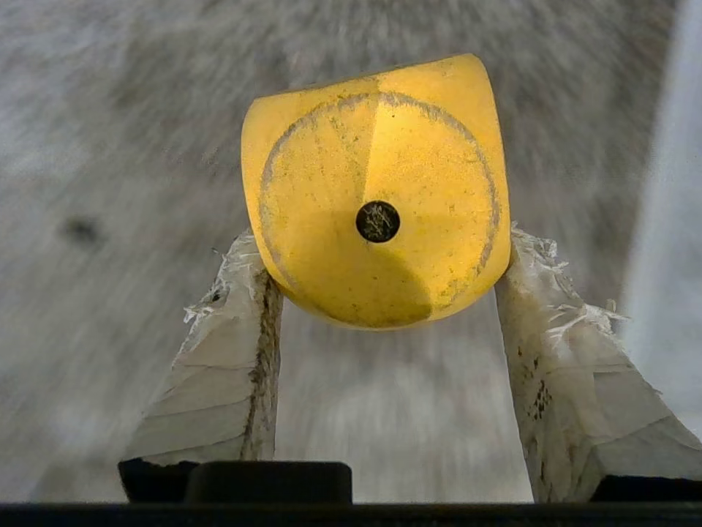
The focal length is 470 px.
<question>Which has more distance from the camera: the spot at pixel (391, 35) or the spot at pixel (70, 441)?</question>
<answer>the spot at pixel (70, 441)</answer>
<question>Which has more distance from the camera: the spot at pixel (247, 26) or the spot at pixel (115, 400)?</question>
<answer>the spot at pixel (115, 400)</answer>
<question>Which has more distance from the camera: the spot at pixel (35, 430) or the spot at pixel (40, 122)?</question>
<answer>the spot at pixel (35, 430)</answer>
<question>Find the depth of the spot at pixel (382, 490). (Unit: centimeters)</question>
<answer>approximately 23.6 centimeters</answer>
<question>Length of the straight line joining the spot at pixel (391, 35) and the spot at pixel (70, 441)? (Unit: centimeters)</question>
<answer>approximately 25.0 centimeters</answer>
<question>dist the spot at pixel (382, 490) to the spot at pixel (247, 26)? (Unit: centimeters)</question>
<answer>approximately 21.4 centimeters</answer>
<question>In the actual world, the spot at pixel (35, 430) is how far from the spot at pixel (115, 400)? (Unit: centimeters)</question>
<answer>approximately 5.7 centimeters</answer>
